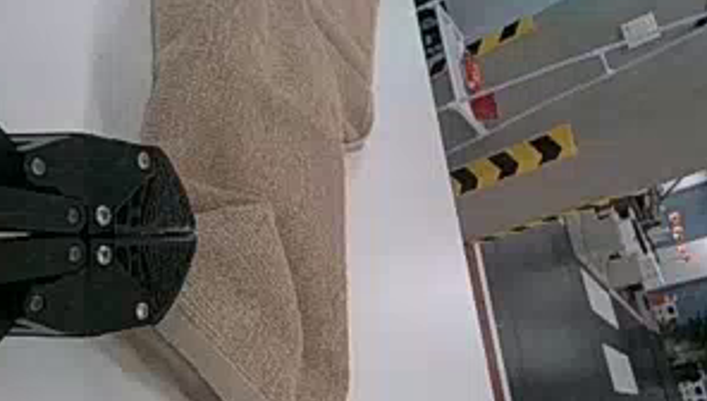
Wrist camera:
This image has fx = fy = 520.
the spot at pixel (445, 175) observed depth: 0.60 m
the spot at pixel (667, 10) observed depth: 2.05 m
the spot at pixel (540, 282) observed depth: 4.36 m
the spot at pixel (665, 139) observed depth: 2.16 m
the spot at pixel (540, 244) observed depth: 4.84 m
the spot at pixel (701, 46) observed depth: 1.92 m
depth at the spot at pixel (548, 208): 2.68 m
